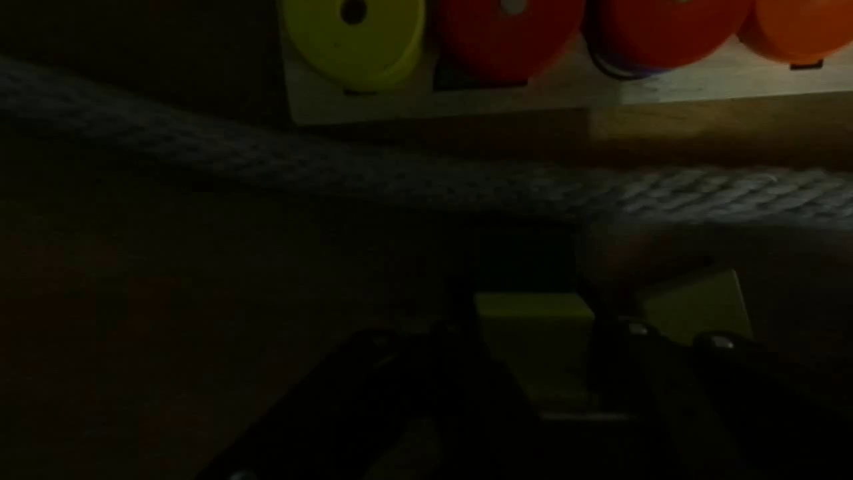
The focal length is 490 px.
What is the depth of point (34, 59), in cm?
16.3
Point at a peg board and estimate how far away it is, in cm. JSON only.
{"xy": [733, 75], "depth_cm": 14.5}
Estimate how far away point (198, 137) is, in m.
0.15
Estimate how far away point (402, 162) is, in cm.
15.7
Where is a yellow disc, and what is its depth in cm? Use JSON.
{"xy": [356, 37], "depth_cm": 12.8}
